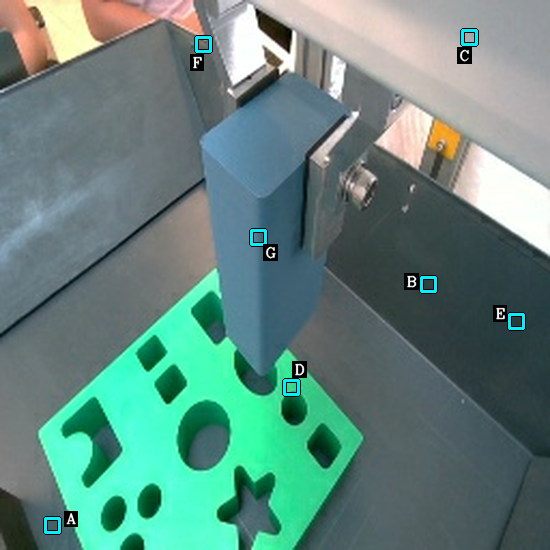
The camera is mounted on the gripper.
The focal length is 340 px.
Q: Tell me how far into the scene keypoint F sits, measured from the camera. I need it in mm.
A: The distance from the camera to keypoint F is 520 millimeters.
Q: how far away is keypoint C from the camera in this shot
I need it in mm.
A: Relative to the camera, keypoint C sits at a depth of 61 millimeters.
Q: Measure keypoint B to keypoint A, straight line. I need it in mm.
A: The real-world distance between keypoint B and keypoint A is approximately 448 millimeters.
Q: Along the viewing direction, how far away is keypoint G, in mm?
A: In camera coordinates, keypoint G has a depth of 117 millimeters.
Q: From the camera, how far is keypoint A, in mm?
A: The distance from the camera to keypoint A is 337 millimeters.
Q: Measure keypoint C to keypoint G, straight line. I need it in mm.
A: Keypoint C and keypoint G sit about 73 millimeters from each other.
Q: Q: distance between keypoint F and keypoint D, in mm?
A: The distance from keypoint F to keypoint D is 416 millimeters.
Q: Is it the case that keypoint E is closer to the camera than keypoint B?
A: yes
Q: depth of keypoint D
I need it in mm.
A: The camera is separated from keypoint D by 352 millimeters.
